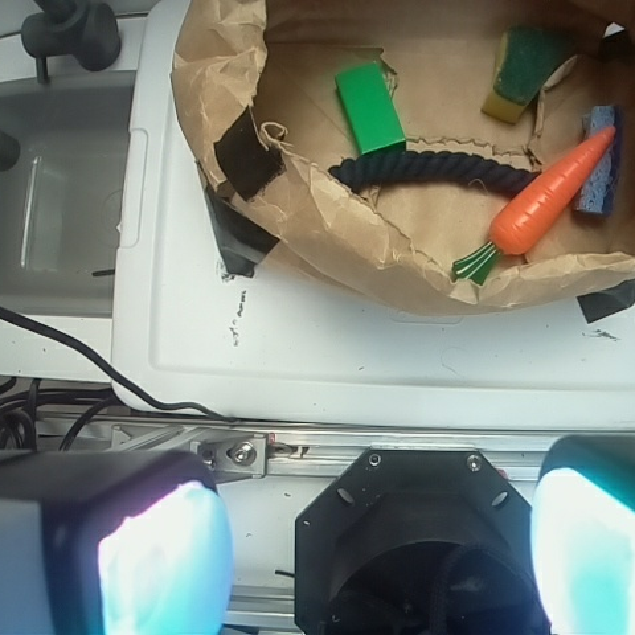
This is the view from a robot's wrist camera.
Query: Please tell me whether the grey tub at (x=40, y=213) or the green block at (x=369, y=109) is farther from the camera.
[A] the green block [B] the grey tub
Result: B
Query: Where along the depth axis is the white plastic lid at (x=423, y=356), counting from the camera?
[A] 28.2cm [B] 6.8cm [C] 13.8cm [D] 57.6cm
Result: A
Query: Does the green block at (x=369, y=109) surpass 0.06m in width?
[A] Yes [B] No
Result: B
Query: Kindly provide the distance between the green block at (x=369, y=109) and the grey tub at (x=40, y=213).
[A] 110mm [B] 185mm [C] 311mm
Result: C
